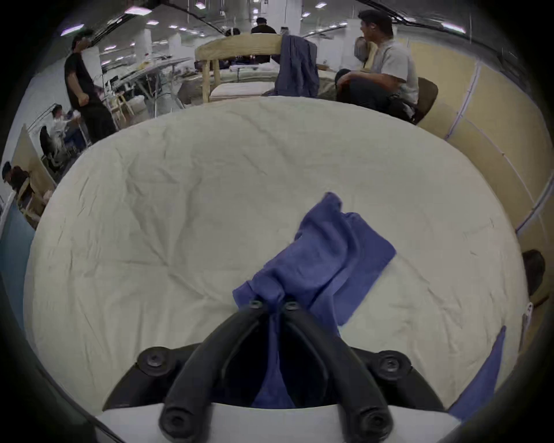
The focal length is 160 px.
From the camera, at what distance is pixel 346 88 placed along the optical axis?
0.696 metres

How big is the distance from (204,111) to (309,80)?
55.7 centimetres

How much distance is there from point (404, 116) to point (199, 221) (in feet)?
4.067

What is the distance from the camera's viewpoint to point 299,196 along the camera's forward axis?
0.177 meters

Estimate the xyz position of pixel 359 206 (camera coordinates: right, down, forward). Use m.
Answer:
(0.095, -0.019, 0.175)

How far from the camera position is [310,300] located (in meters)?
0.103

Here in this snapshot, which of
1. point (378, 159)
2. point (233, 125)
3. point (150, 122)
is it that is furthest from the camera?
point (150, 122)

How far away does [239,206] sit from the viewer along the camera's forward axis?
0.542ft

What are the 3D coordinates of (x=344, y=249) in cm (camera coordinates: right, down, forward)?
(5.1, 2.1, 11.8)

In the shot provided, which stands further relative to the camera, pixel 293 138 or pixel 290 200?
pixel 293 138

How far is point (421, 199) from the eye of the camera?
0.195 metres

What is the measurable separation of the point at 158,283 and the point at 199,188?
0.374ft

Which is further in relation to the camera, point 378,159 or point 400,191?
point 378,159

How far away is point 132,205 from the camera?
160 millimetres

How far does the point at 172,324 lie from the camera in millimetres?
98

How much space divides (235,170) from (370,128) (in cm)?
35.3

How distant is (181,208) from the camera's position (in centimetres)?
16.1

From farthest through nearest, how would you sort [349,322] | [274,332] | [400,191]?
[400,191]
[349,322]
[274,332]

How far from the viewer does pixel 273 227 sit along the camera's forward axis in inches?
6.06

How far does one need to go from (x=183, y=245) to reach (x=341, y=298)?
0.145 metres

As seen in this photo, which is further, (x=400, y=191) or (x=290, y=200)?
(x=400, y=191)

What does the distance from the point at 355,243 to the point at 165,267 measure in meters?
0.166

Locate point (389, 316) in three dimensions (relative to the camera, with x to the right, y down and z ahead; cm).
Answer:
(10.1, 8.5, 10.9)
